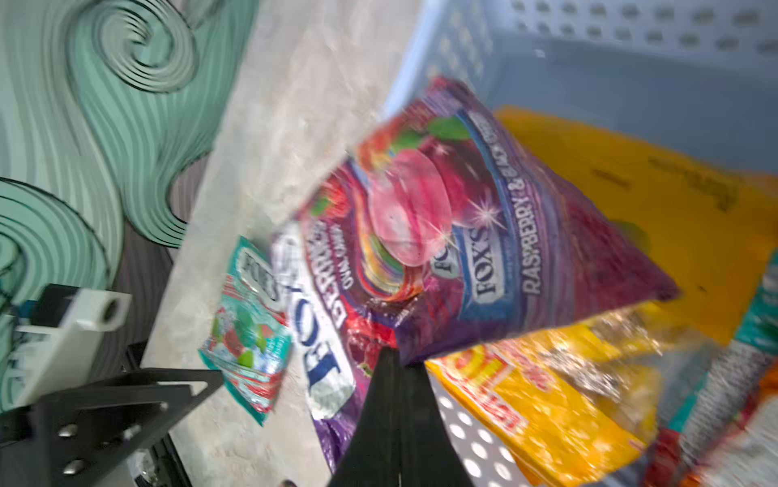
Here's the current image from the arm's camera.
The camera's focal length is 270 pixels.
Projected onto the approach axis, the distance from the fingertips to the light blue basket at [660, 72] comes to 0.12 metres.
With the gripper as reference, the yellow bag at [695, 215] sits to the right.
The light blue basket at [660, 72] is positioned to the gripper's right.
